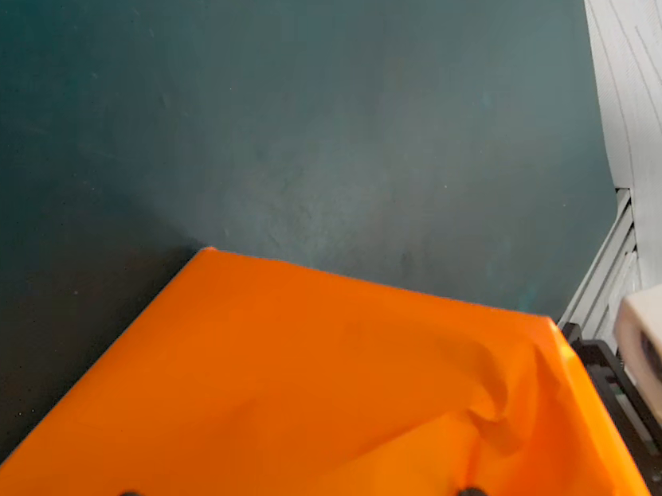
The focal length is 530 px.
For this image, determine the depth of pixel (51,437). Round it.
Approximately 15 centimetres.
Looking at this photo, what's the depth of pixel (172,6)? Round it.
It's 19 centimetres away.
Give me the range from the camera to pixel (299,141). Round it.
About 24 centimetres from the camera.
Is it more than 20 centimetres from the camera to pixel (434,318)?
No.
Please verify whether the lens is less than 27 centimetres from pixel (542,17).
No.
